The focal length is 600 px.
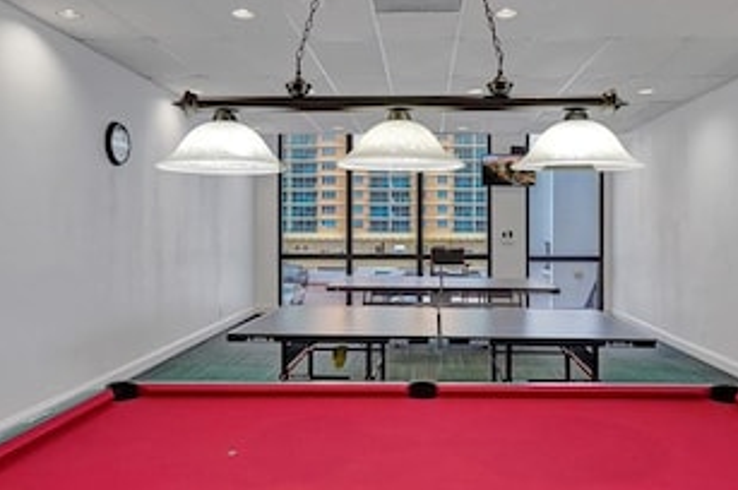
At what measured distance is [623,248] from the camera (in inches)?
337

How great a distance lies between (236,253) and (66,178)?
4292 millimetres

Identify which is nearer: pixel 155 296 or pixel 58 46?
pixel 58 46

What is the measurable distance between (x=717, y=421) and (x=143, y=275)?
5345 mm

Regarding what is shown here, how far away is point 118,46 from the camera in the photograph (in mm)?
5009

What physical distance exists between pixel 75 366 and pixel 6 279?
1.06m

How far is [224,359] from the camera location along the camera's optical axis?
6514 mm

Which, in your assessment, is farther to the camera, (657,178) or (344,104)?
(657,178)

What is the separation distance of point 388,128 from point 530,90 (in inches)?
154

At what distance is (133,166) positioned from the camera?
5.84 metres

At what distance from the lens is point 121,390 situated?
7.27 feet

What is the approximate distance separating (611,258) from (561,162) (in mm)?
7309

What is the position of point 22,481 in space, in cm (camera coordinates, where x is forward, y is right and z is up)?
(152, -82, -57)

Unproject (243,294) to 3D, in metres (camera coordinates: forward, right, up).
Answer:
(9.27, -1.83, -0.74)

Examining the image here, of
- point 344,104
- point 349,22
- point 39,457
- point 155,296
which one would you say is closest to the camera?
point 39,457

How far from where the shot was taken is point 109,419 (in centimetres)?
200

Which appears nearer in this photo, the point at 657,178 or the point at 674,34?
the point at 674,34

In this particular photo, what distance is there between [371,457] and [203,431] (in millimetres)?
566

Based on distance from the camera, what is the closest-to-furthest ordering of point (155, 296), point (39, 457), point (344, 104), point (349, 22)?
point (39, 457) → point (344, 104) → point (349, 22) → point (155, 296)

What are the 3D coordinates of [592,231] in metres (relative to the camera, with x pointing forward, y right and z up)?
(9.51, 3.73, 0.23)

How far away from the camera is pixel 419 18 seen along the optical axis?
3983 mm

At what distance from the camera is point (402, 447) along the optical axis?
1645 mm

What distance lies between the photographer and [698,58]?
4.83 meters
